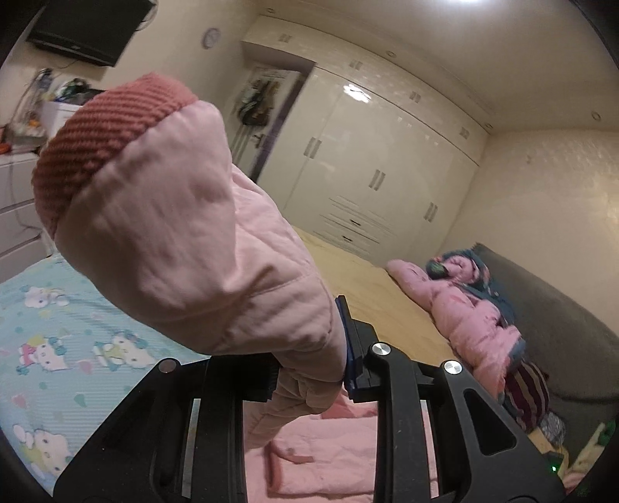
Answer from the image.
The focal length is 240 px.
Q1. In this photo, does the spot at pixel (x=253, y=346) lie less than 1 inch from the point the shot was taken from?
A1. nope

Q2. Looking at this photo, is the spot at pixel (x=300, y=156) or the spot at pixel (x=327, y=332) farther from where the picture was taken?
A2. the spot at pixel (x=300, y=156)

Q3. whether the spot at pixel (x=395, y=224) is farther from the viewer than the spot at pixel (x=404, y=368)
A3. yep

Q4. Depth reading at the spot at pixel (x=344, y=68)? Report lengths in inches.
A4. 84.2 inches

Q5. Measure how far the spot at pixel (x=395, y=224) and the spot at pixel (x=253, y=346) are from each other. Report lengths in inches.
A5. 111.9 inches

Q6. The spot at pixel (x=270, y=292): less than 3 inches from camera?
A6. yep

